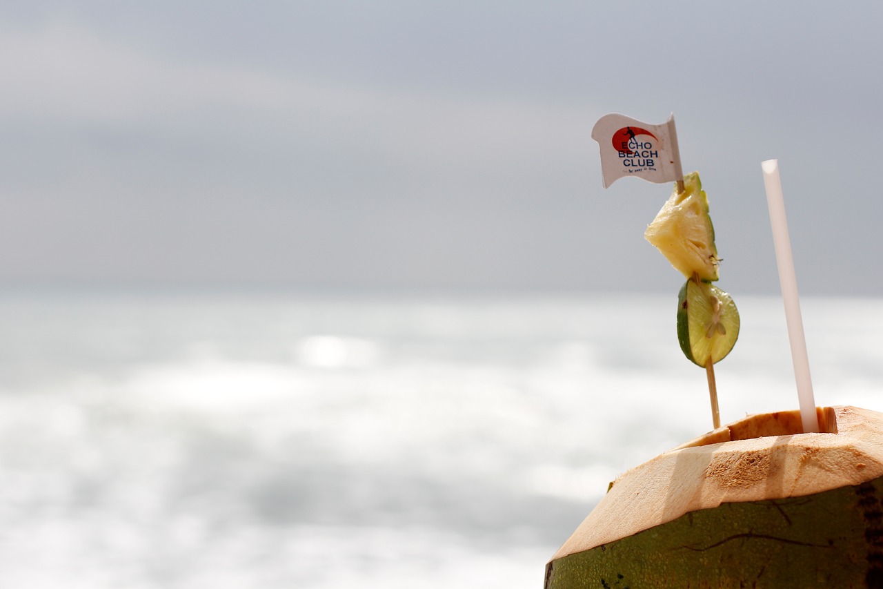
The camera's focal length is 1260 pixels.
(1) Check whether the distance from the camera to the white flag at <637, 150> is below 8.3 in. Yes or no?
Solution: No
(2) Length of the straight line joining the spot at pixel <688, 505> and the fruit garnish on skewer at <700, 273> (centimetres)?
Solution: 9.9
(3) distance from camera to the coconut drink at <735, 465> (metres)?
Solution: 0.389
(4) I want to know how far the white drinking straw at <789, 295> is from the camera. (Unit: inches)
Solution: 16.4
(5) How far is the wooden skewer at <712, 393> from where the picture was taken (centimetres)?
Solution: 45.8
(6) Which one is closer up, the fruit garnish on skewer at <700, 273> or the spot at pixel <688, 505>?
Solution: spot at pixel <688, 505>
